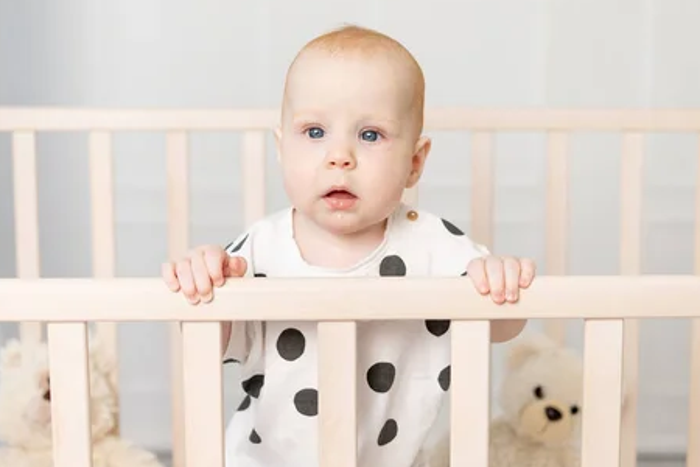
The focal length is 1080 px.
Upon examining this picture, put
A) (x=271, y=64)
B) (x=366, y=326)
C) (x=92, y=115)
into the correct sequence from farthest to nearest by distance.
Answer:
(x=271, y=64), (x=92, y=115), (x=366, y=326)

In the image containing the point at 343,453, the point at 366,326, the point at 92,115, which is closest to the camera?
the point at 343,453

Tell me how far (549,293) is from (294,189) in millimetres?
281

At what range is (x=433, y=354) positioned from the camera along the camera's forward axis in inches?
42.9

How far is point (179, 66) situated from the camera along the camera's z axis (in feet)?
6.65

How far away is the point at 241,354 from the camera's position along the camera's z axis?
1078 mm

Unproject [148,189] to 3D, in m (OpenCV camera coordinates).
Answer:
(-0.39, -0.09, 2.08)

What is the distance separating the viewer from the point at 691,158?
213 cm

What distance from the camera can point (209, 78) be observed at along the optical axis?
2026mm

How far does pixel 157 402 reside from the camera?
2.14m

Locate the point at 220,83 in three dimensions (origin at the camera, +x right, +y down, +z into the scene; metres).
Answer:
(-0.24, -0.28, 2.02)

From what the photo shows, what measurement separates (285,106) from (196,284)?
0.90ft

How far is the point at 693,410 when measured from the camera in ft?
4.95

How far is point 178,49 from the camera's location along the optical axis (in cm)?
202

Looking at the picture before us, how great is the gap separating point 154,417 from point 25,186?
0.83 metres

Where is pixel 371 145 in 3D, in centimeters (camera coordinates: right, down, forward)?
(2, -8, 99)

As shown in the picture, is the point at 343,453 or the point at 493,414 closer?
the point at 343,453

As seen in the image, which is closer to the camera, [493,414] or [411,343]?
[411,343]

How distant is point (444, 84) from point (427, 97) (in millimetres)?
52

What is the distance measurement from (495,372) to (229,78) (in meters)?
0.77

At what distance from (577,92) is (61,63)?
0.98 m

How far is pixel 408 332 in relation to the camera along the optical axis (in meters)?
1.07
